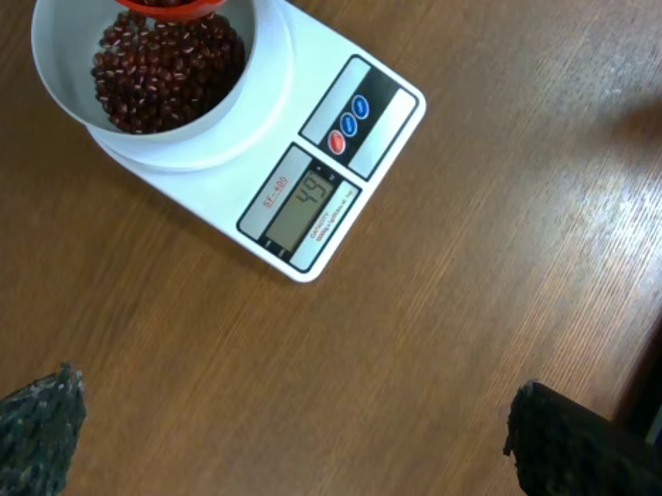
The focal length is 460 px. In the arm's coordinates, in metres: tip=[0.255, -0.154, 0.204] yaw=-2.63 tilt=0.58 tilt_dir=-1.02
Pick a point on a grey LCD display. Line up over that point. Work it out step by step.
Grey LCD display: at (311, 193)
Going straight down, the gripper lands at: (311, 333)
Error right in the picture ~ -0.001 m
Error up in the picture ~ 0.091 m
Picture right, in the arm's axes = (cos(yaw), sin(yaw)) = (cos(-2.63), sin(-2.63)) = (-0.872, -0.490)
Picture up, in the arm's axes = (-sin(yaw), cos(yaw)) = (0.490, -0.872)
Move = error right * picture right + error up * picture up = -0.001 * (-0.872, -0.490) + 0.091 * (0.490, -0.872) = (0.045, -0.079) m
Goal = tip + move = (0.255, -0.154) + (0.045, -0.079) = (0.300, -0.233) m
Distance to move = sqrt(0.045**2 + (-0.079)**2) = 0.091 m
Lined up before the move (within 0.02 m)? 0.091 >= 0.02, so no
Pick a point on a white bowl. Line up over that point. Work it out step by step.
White bowl: at (74, 13)
Going straight down, the gripper lands at: (311, 333)
Error right in the picture ~ -0.137 m
Error up in the picture ~ 0.185 m
Picture right, in the arm's axes = (cos(yaw), sin(yaw)) = (cos(-2.63), sin(-2.63)) = (-0.872, -0.490)
Picture up, in the arm's axes = (-sin(yaw), cos(yaw)) = (0.490, -0.872)
Move = error right * picture right + error up * picture up = -0.137 * (-0.872, -0.490) + 0.185 * (0.490, -0.872) = (0.210, -0.094) m
Goal = tip + move = (0.255, -0.154) + (0.210, -0.094) = (0.465, -0.248) m
Distance to move = sqrt(0.210**2 + (-0.094)**2) = 0.230 m
Lined up before the move (within 0.02 m)? 0.230 >= 0.02, so no
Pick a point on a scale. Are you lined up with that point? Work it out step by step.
Scale: at (301, 148)
Going straight down, the gripper lands at: (311, 333)
Error right in the picture ~ -0.008 m
Error up in the picture ~ 0.121 m
Picture right, in the arm's axes = (cos(yaw), sin(yaw)) = (cos(-2.63), sin(-2.63)) = (-0.872, -0.490)
Picture up, in the arm's axes = (-sin(yaw), cos(yaw)) = (0.490, -0.872)
Move = error right * picture right + error up * picture up = -0.008 * (-0.872, -0.490) + 0.121 * (0.490, -0.872) = (0.066, -0.102) m
Goal = tip + move = (0.255, -0.154) + (0.066, -0.102) = (0.321, -0.256) m
Distance to move = sqrt(0.066**2 + (-0.102)**2) = 0.121 m
Lined up (within 0.02 m)? 0.121 >= 0.02, so no
